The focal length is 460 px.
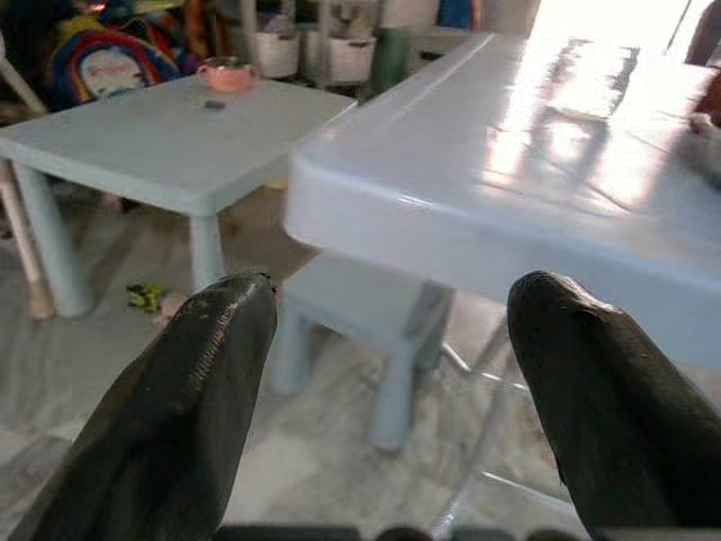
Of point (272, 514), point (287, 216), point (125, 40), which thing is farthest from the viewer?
point (125, 40)

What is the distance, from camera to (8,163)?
0.92 m

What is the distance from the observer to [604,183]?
0.25 meters

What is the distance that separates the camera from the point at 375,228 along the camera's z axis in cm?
20.7

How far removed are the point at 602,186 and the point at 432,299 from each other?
2.040ft

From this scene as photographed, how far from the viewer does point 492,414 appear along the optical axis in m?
0.68

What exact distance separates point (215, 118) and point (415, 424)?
78.1 cm

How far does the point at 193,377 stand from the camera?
2.46 inches

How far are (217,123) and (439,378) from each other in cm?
74.2

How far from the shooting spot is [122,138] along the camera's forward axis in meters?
0.88

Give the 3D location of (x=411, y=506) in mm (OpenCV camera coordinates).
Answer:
(85, 413, 798)

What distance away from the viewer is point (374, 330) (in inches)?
31.01

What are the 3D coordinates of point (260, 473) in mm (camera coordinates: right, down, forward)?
(-184, 366, 820)

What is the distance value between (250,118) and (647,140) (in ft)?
2.87

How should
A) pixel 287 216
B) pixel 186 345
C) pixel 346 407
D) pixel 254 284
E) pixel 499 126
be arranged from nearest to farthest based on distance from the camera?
pixel 186 345
pixel 254 284
pixel 287 216
pixel 499 126
pixel 346 407

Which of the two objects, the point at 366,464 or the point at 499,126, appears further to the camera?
the point at 366,464

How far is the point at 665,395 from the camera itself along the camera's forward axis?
0.198 ft

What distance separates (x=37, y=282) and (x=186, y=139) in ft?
1.64

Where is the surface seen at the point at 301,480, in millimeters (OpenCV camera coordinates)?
(-111, 377, 819)

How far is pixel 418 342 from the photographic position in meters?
0.79

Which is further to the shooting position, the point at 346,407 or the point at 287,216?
the point at 346,407

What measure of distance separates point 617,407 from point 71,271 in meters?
1.16

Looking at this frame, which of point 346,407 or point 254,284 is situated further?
point 346,407
